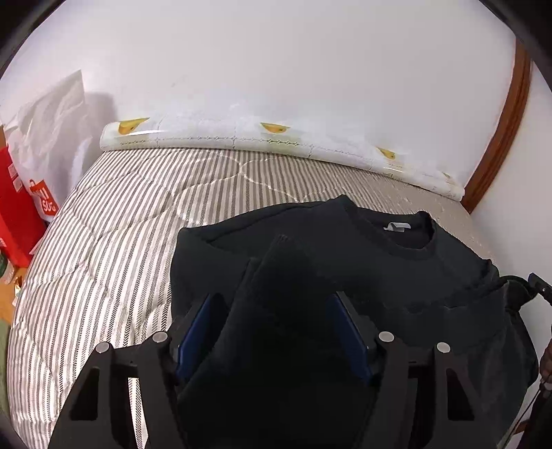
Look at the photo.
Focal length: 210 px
Query: How distant is the spot at pixel (425,87) from the spot at pixel (371,256)?
1. 42.4 cm
2. 20.0 cm
3. 89.7 cm
Result: 1.
Query: which is deeper the black crew-neck sweatshirt at (362,262) or the spot at pixel (388,181)
1. the spot at pixel (388,181)
2. the black crew-neck sweatshirt at (362,262)
Result: 1.
Query: When you look at this picture and think about how far things are from the camera, which would you say is nearer, the striped quilted bed at (114,249) or the spot at pixel (371,256)?
1. the spot at pixel (371,256)
2. the striped quilted bed at (114,249)
Result: 2.
Query: Based on this photo, what's the distance between the striped quilted bed at (114,249) and the spot at pixel (366,85)?
1. 28.1 cm
2. 46.8 cm
Result: 2.
Query: I want to know how far the spot at pixel (225,163) is from the camera.
1. 17.9 cm
2. 28.6 cm
3. 11.2 cm
Result: 2.
Query: Distance of the spot at pixel (241,160) from the lens?
1. 8.9 cm
2. 30.2 cm
3. 55.6 cm
4. 16.4 cm
Result: 2.
